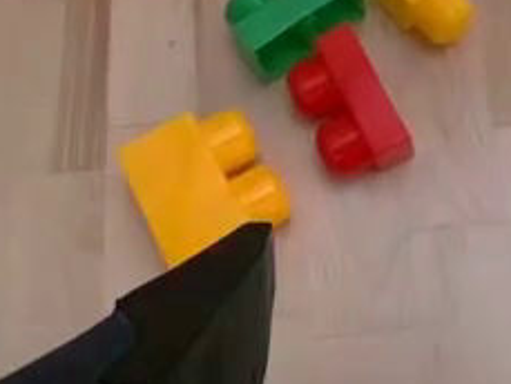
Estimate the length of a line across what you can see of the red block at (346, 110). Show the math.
Real span ≈ 6.0 cm
Endpoints: (316, 55), (378, 169)
Apparent span = sqrt((378 - 316)^2 + (169 - 55)^2) = 130 px
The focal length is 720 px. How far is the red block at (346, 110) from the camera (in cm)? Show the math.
Depth = focal length * real span / apparent span = 720 * 6.0 / 130 = 33.2 cm
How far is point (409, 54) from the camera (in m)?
0.361
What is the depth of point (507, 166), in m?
0.340
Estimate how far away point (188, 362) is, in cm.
6.5
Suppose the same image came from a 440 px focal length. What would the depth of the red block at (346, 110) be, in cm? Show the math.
Depth = focal length * real span / apparent span = 440 * 6.0 / 130 = 20.3 cm
